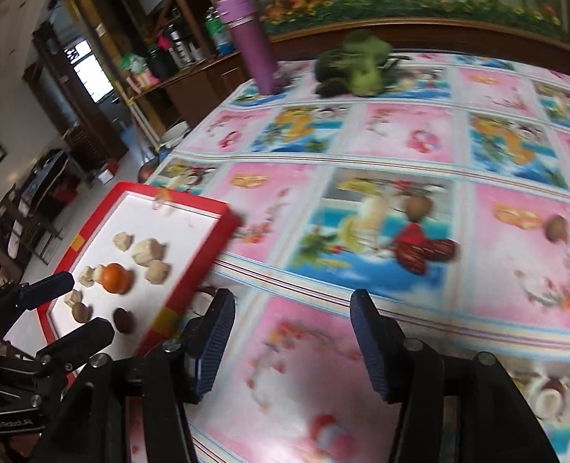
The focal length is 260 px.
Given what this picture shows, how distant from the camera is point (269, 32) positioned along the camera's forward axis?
1058mm

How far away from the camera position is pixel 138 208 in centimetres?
33.4

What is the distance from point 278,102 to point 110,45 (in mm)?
1889

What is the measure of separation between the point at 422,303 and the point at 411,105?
0.27 meters

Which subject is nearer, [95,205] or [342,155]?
[342,155]

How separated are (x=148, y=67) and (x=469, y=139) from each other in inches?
67.98

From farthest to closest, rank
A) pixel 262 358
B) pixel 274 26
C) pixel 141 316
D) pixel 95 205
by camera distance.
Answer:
pixel 95 205
pixel 274 26
pixel 141 316
pixel 262 358

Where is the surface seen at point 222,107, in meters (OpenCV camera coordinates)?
(-0.125, -0.244, 0.465)

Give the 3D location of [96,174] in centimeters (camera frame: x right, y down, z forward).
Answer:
(-273.1, -79.9, 302.2)

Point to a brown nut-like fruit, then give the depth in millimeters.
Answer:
(418, 207), 178 millimeters

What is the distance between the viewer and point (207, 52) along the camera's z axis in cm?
121.6

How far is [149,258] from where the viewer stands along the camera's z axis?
0.793 feet

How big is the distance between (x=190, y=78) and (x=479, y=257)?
61.41 inches

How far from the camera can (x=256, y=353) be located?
0.560 feet

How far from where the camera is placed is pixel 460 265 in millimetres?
156

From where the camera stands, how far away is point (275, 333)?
6.93 inches

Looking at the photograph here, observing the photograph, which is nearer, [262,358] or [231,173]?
[262,358]

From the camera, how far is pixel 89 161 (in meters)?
3.14
